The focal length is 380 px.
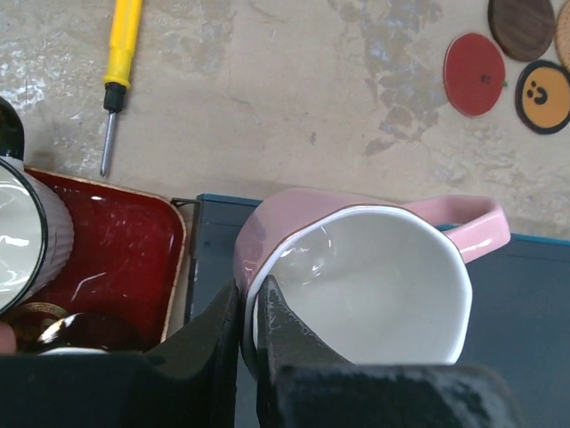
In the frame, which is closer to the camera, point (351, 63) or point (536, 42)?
point (351, 63)

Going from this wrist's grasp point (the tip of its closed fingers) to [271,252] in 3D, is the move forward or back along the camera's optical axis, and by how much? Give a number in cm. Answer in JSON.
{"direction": "back", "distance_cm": 2.3}

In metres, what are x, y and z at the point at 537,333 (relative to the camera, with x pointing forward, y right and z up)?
(0.371, 0.243, -0.115)

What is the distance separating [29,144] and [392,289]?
0.261 meters

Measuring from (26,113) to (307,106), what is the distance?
217mm

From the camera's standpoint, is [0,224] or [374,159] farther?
[374,159]

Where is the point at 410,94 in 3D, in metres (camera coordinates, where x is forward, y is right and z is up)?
(0.373, 0.121, 0.115)

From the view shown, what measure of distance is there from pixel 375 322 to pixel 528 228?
341 millimetres

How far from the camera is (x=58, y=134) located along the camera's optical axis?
0.271m

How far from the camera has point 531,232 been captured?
16.81 inches

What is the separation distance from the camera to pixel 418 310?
16.0 cm

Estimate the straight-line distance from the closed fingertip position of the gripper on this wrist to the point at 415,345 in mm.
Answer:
72

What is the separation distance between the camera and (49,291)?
0.875 ft

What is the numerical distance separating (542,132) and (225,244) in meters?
0.381

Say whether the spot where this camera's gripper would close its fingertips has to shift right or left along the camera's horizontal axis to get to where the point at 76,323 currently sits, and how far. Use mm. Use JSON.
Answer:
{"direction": "left", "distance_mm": 130}

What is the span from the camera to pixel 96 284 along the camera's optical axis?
0.909ft

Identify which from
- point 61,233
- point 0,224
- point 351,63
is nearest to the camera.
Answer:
point 61,233

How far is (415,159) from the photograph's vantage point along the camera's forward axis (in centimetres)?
37.5

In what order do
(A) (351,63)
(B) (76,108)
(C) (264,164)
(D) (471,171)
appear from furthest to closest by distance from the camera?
1. (D) (471,171)
2. (A) (351,63)
3. (C) (264,164)
4. (B) (76,108)

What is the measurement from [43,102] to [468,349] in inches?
15.71

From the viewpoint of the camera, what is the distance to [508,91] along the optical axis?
415mm

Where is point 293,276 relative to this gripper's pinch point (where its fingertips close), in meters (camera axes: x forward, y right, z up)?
(0.043, 0.016, -0.005)

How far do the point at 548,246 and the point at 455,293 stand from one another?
0.297m

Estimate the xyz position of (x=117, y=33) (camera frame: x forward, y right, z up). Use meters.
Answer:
(0.270, -0.121, 0.129)

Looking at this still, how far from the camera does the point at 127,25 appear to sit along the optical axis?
272 mm

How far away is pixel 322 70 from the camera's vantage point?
342mm

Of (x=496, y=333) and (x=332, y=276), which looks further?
(x=496, y=333)
